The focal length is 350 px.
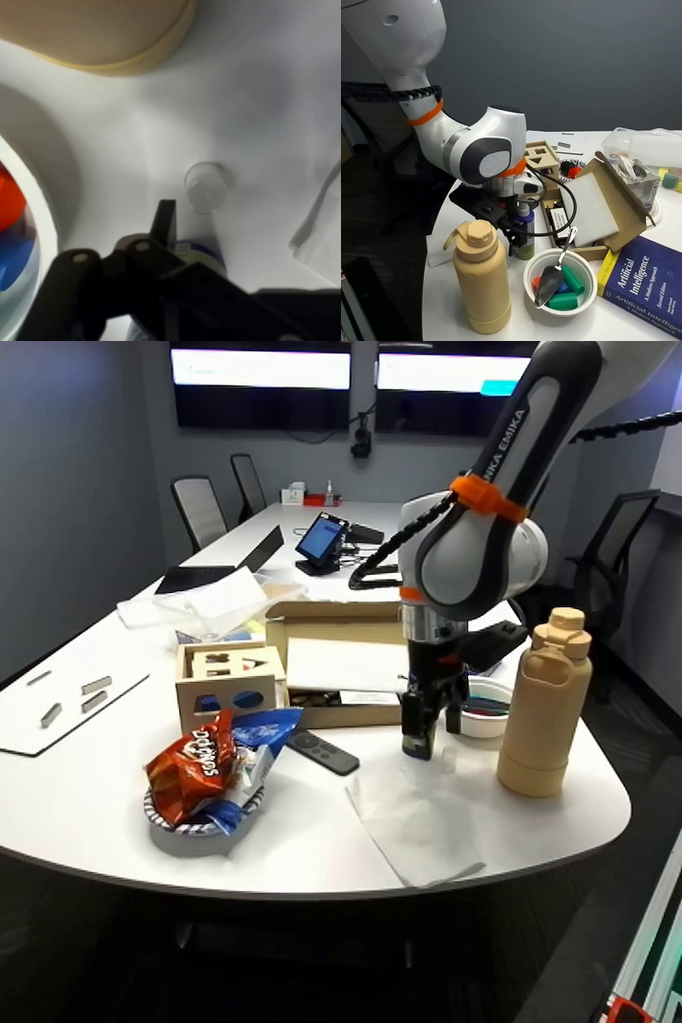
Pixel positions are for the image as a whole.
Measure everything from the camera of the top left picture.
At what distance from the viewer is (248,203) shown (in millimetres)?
209

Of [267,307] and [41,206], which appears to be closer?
[267,307]

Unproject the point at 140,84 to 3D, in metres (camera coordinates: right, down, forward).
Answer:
(-0.017, -0.049, 0.201)

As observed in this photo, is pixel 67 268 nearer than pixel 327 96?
Yes

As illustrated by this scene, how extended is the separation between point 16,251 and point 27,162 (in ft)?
0.195

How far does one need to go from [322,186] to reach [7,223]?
17.8 cm

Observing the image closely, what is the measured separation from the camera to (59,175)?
0.214m

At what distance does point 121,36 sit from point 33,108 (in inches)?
4.13

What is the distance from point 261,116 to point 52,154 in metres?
0.125

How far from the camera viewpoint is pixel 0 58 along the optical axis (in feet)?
0.670

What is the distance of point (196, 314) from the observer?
8.3cm

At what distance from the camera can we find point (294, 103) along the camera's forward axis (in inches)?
7.70

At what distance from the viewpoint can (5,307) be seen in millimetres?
183

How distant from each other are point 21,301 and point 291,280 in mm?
155

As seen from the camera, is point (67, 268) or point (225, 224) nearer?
point (67, 268)

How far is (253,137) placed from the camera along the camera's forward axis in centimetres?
20.1

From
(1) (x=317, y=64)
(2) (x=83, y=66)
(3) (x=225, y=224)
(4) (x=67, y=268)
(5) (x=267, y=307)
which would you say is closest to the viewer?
(5) (x=267, y=307)

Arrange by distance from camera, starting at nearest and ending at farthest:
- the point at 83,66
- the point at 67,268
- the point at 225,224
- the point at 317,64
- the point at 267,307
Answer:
the point at 267,307 → the point at 67,268 → the point at 83,66 → the point at 317,64 → the point at 225,224

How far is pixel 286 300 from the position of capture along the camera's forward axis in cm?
8.9

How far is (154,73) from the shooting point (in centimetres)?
19.9

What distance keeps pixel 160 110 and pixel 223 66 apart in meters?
0.044

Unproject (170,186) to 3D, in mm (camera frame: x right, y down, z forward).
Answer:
(0, 10, 210)

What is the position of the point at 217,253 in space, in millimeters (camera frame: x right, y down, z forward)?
(30, 52, 216)
